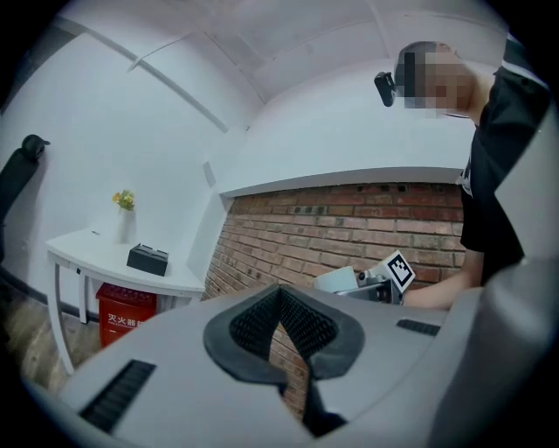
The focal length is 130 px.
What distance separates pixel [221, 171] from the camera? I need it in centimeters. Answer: 105.5 centimeters
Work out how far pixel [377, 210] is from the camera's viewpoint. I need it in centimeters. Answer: 46.6 centimeters
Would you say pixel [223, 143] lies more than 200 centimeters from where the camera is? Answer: no
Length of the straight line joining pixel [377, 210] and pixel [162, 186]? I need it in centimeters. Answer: 138.3 centimeters
